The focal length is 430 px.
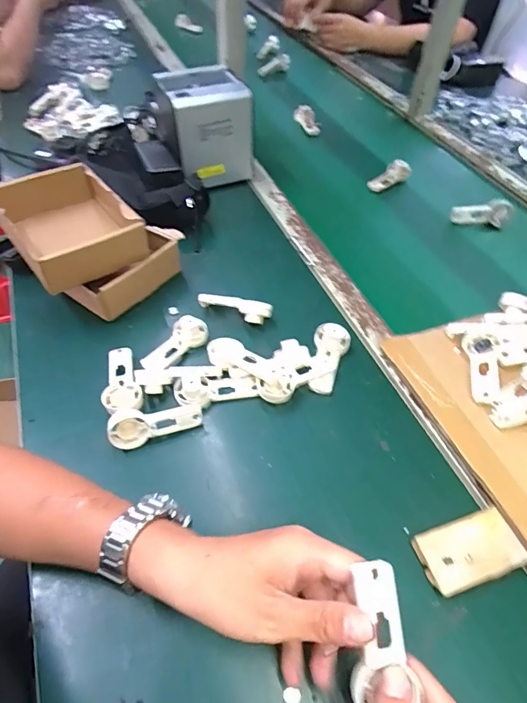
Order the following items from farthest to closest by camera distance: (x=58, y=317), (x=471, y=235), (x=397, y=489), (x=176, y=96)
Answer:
1. (x=471, y=235)
2. (x=176, y=96)
3. (x=58, y=317)
4. (x=397, y=489)

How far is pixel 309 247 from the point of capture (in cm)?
66.3

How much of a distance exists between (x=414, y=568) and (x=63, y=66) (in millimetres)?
1322

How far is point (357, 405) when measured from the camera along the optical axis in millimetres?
481

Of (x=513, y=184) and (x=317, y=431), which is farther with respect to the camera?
(x=513, y=184)

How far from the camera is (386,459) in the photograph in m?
0.45

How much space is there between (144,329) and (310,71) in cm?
103.3

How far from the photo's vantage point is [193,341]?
1.721ft

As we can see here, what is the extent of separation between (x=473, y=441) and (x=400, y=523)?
0.389ft

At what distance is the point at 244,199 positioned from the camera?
0.74 meters

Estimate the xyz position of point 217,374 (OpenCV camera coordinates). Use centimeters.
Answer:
(-5.2, 2.6, 49.0)

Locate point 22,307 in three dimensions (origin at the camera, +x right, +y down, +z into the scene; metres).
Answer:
(-0.329, -0.060, 0.591)

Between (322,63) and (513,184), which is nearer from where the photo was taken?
(513,184)

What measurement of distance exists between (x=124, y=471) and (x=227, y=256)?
1.127 ft

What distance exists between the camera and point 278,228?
680 mm

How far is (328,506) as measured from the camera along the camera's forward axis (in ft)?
1.35

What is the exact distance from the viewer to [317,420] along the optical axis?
46.5 cm

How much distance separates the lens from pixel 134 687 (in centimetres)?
32.5

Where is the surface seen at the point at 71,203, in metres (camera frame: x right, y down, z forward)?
(-0.273, -0.210, 0.617)

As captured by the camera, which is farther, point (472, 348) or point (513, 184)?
point (513, 184)

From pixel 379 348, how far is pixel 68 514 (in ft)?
1.24

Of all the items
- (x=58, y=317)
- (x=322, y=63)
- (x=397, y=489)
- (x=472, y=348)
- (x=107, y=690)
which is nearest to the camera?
(x=107, y=690)

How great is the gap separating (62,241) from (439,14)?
828 millimetres
